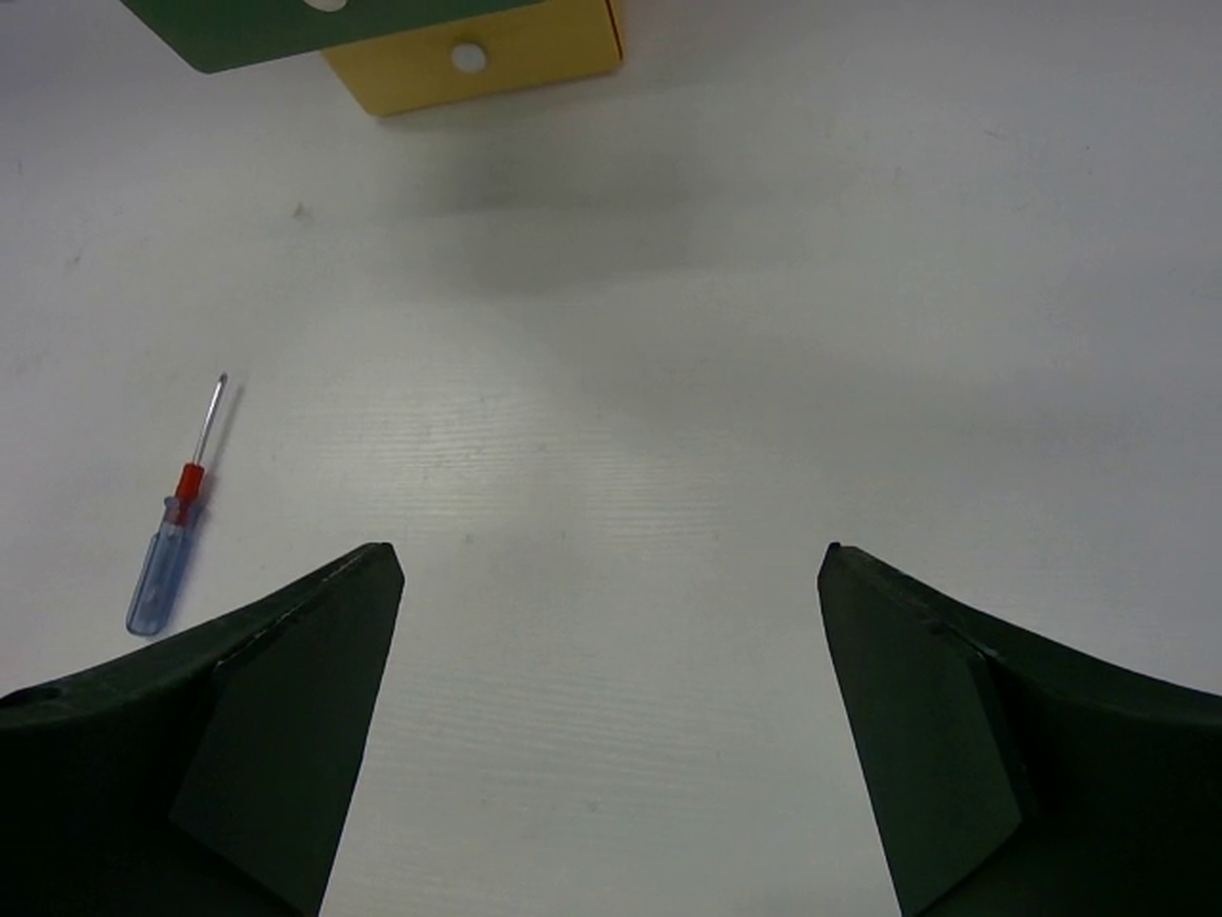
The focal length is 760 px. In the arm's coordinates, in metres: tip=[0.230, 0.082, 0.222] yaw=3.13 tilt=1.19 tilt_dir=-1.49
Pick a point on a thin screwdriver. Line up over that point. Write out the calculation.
Thin screwdriver: at (167, 554)
Going straight down, the gripper lands at: (722, 645)
Offset right in the image ~ -0.315 m
Offset up in the image ~ 0.056 m
Image right, in the arm's axes = (cos(yaw), sin(yaw)) = (cos(3.13), sin(3.13)) = (-1.000, 0.012)
Image up, in the arm's axes = (-sin(yaw), cos(yaw)) = (-0.012, -1.000)
Move = offset right * image right + offset up * image up = -0.315 * (-1.000, 0.012) + 0.056 * (-0.012, -1.000) = (0.314, -0.060) m
New position = tip + move = (0.230, 0.082) + (0.314, -0.060) = (0.544, 0.022) m
Distance to move = sqrt(0.314**2 + (-0.060)**2) = 0.320 m
Lined up to begin with (within 0.02 m)? 0.320 >= 0.02, so no
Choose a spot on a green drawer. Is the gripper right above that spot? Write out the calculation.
Green drawer: at (214, 33)
Going straight down, the gripper lands at: (722, 645)
Offset right in the image ~ -0.196 m
Offset up in the image ~ 0.260 m
Image right, in the arm's axes = (cos(yaw), sin(yaw)) = (cos(3.13), sin(3.13)) = (-1.000, 0.012)
Image up, in the arm's axes = (-sin(yaw), cos(yaw)) = (-0.012, -1.000)
Move = offset right * image right + offset up * image up = -0.196 * (-1.000, 0.012) + 0.260 * (-0.012, -1.000) = (0.193, -0.262) m
New position = tip + move = (0.230, 0.082) + (0.193, -0.262) = (0.423, -0.180) m
Distance to move = sqrt(0.193**2 + (-0.262)**2) = 0.325 m
Lined up (within 0.02 m)? 0.325 >= 0.02, so no
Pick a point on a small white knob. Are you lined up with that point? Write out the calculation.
Small white knob: at (468, 58)
Going straight down, the gripper lands at: (722, 645)
Offset right in the image ~ -0.133 m
Offset up in the image ~ 0.353 m
Image right, in the arm's axes = (cos(yaw), sin(yaw)) = (cos(3.13), sin(3.13)) = (-1.000, 0.012)
Image up, in the arm's axes = (-sin(yaw), cos(yaw)) = (-0.012, -1.000)
Move = offset right * image right + offset up * image up = -0.133 * (-1.000, 0.012) + 0.353 * (-0.012, -1.000) = (0.129, -0.355) m
New position = tip + move = (0.230, 0.082) + (0.129, -0.355) = (0.359, -0.273) m
Distance to move = sqrt(0.129**2 + (-0.355)**2) = 0.378 m
Lined up (within 0.02 m)? 0.378 >= 0.02, so no
